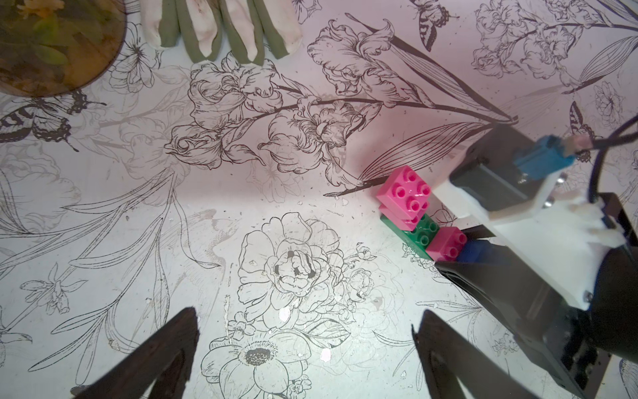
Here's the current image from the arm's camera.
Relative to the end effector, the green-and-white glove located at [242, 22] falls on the left.
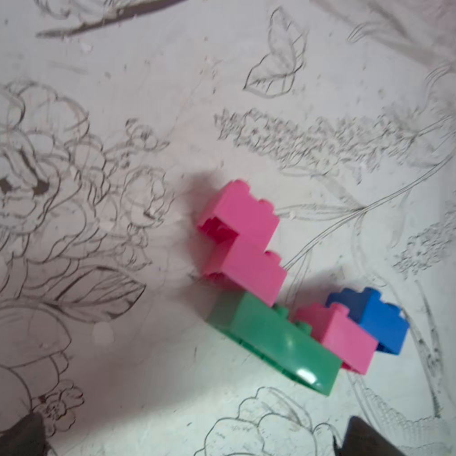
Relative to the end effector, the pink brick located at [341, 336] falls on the right.
